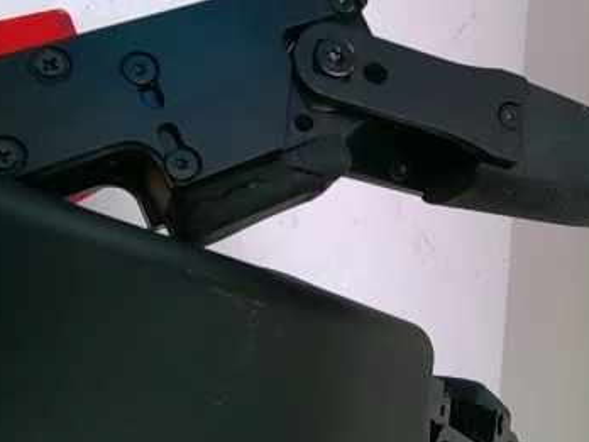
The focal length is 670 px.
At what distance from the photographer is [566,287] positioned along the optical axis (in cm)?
92.1

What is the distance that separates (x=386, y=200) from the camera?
1.492ft

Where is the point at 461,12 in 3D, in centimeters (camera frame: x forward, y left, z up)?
(60.6, -15.8, 19.8)

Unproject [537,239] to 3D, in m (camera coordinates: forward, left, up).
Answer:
(0.972, -0.365, -0.029)

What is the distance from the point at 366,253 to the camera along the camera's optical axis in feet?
1.395

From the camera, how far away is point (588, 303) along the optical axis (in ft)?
2.939

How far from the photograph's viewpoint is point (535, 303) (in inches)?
36.74

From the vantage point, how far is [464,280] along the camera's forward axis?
579 mm

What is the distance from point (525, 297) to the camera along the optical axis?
945 millimetres

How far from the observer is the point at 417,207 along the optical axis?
0.503 m

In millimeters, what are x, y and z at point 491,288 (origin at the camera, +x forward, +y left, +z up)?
(646, -195, -67)

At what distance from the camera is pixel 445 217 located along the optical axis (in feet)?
1.806
